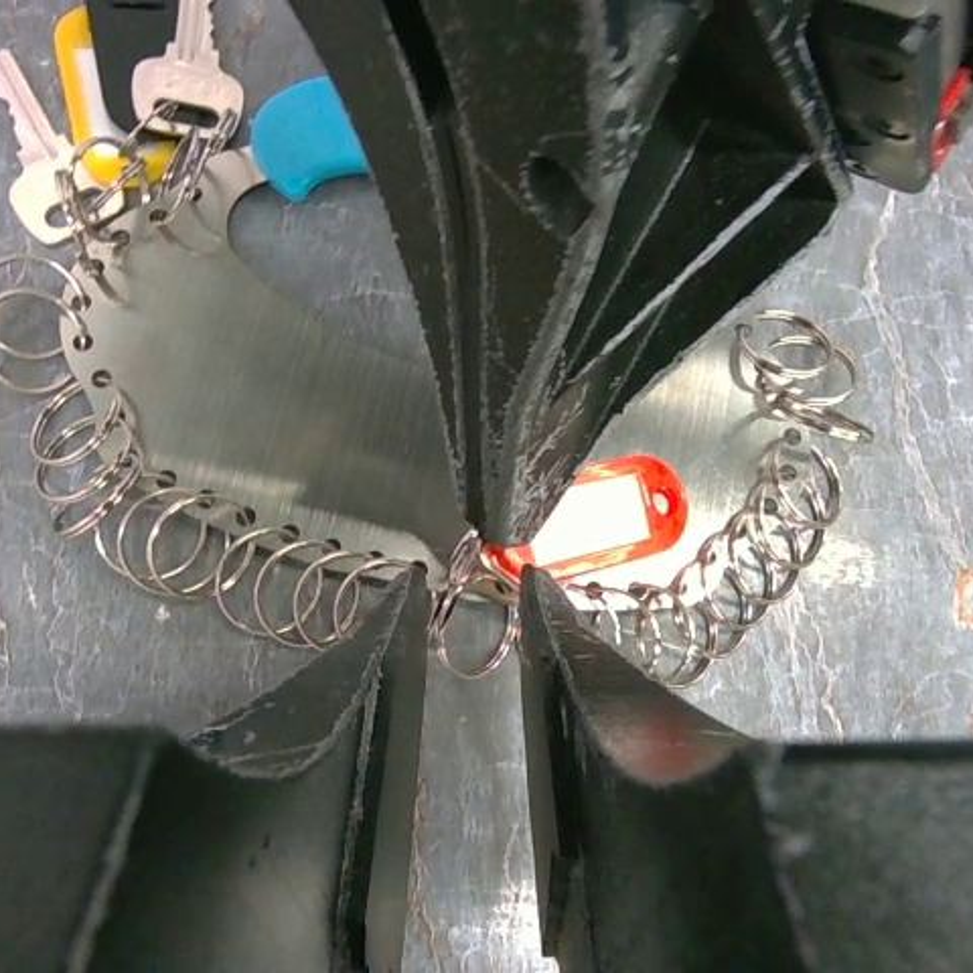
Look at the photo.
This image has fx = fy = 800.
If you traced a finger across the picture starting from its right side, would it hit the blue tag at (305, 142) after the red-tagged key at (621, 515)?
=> Yes
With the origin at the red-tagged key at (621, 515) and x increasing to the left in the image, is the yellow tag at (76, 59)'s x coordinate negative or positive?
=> Positive
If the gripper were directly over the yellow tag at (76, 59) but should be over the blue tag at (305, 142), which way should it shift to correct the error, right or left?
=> Right
